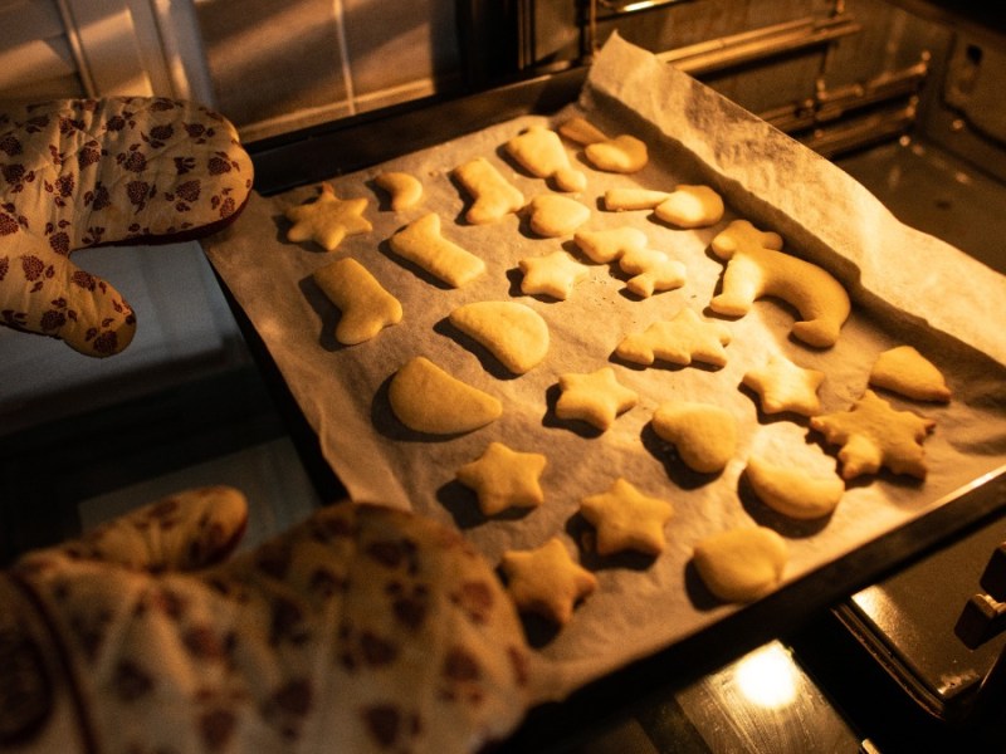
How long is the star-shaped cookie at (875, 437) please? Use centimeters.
6.3 centimeters
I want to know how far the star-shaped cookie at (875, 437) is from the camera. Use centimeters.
76.4 centimeters
